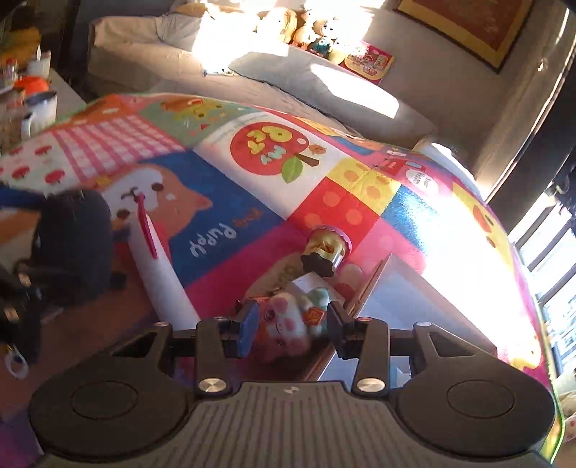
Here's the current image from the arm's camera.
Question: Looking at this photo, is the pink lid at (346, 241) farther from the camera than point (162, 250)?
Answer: yes

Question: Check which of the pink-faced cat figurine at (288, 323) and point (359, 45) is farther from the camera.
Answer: point (359, 45)

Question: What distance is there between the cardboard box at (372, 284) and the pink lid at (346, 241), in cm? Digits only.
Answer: 8.1

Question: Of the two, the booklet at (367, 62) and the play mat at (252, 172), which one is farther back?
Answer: booklet

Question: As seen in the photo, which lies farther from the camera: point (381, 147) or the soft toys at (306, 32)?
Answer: soft toys at (306, 32)

